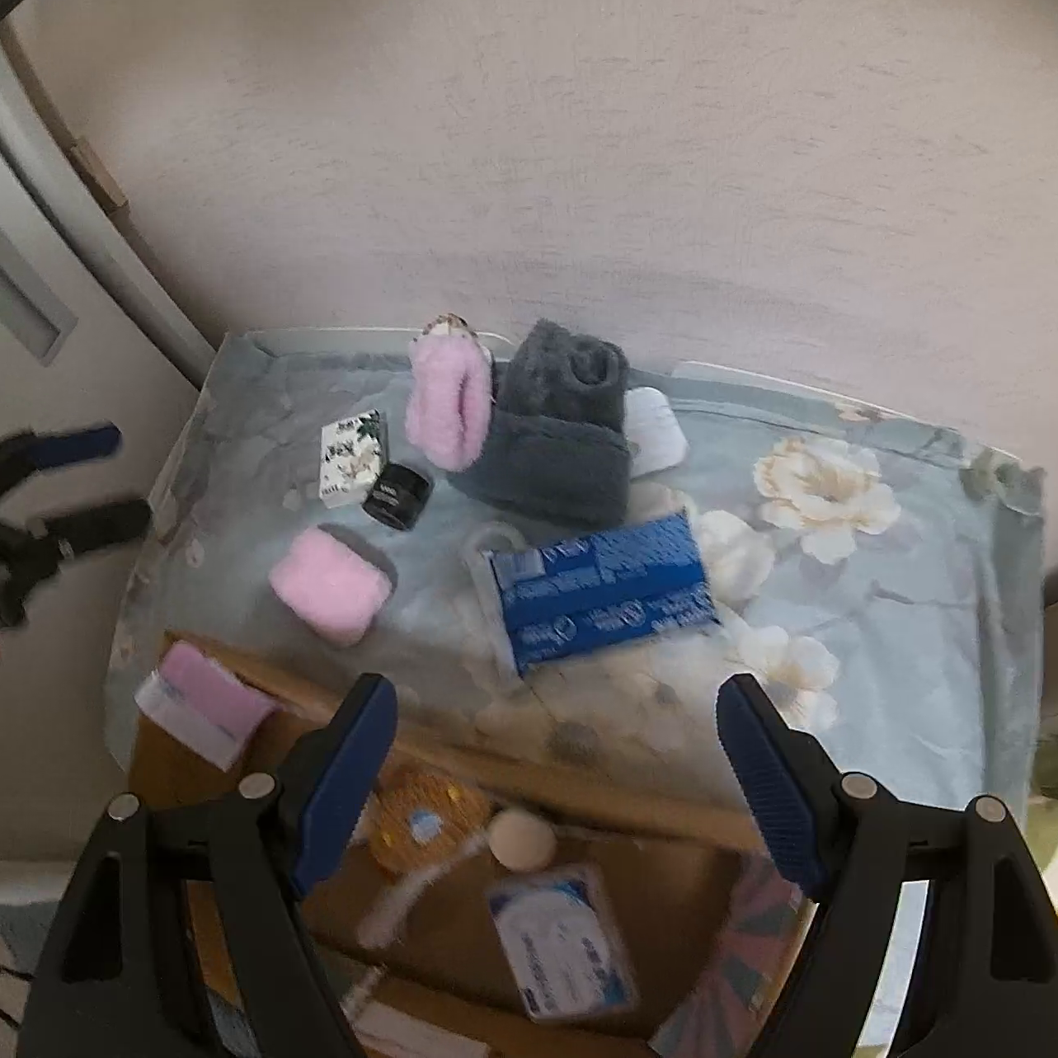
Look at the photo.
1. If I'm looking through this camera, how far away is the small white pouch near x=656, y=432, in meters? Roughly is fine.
Estimated at 0.32m.
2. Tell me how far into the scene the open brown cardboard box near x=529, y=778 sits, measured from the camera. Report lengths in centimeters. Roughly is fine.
17cm from the camera.
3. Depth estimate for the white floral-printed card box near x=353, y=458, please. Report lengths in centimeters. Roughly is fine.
About 33cm from the camera.
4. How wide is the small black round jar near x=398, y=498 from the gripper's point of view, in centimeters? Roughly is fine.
I'd say 4cm.
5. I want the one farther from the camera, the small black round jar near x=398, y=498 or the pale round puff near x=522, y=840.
The small black round jar, by depth.
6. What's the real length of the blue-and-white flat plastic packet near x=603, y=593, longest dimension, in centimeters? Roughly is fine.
Estimated 12cm.
